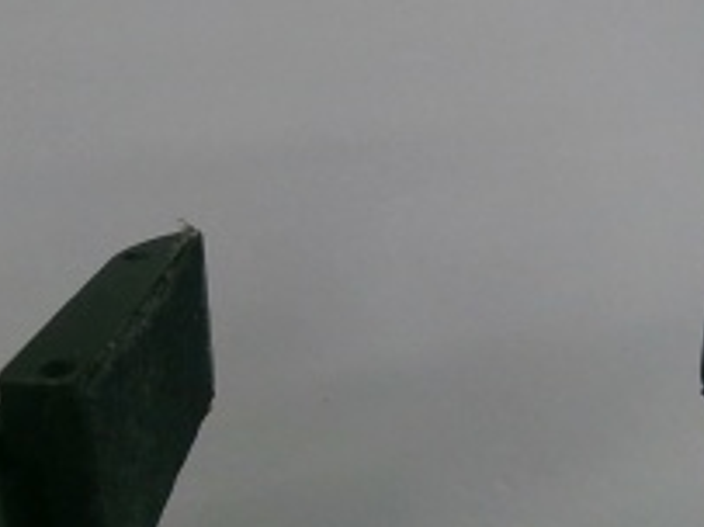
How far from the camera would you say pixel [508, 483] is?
15.0 centimeters
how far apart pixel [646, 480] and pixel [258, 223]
10.2 centimeters
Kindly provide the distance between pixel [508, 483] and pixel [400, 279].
5.1 centimeters
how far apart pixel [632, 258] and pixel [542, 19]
9.3 centimeters
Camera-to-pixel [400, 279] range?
17.5 centimeters
